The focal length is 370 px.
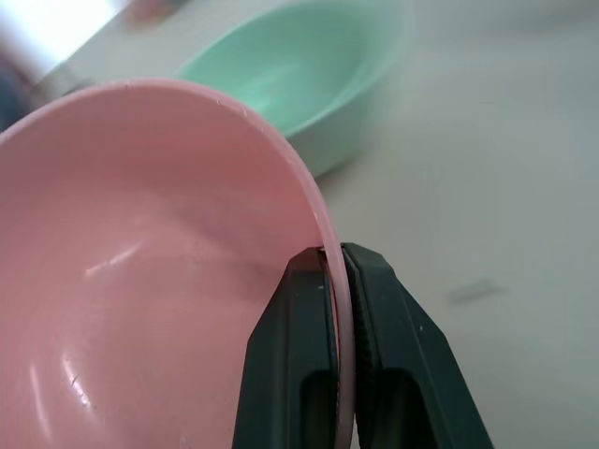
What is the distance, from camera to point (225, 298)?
12.9 cm

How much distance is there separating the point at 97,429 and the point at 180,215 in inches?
3.29

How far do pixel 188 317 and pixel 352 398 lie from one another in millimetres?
82

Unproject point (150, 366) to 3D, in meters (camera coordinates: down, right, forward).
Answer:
(0.051, -0.054, 0.133)

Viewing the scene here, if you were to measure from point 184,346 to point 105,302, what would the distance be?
4.1 cm

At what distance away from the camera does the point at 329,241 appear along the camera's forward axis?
0.078 m

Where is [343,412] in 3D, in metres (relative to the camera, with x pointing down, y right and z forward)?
(0.034, 0.008, 0.066)

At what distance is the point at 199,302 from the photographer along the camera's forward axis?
13.2cm

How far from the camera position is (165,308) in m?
0.136

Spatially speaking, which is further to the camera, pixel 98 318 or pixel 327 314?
pixel 98 318

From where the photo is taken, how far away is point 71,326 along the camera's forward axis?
0.144 meters

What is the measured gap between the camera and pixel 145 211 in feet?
0.469

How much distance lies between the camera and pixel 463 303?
0.474 ft

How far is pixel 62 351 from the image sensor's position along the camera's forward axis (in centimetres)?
14.2

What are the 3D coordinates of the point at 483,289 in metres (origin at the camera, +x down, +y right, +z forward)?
(0.025, 0.073, 0.145)

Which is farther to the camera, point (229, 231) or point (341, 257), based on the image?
point (229, 231)

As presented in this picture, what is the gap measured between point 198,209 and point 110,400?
7.8 cm

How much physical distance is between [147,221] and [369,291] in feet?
0.343

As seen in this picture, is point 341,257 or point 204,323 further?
point 204,323

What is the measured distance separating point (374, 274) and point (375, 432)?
2.8 cm

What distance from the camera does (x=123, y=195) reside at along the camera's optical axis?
140 millimetres
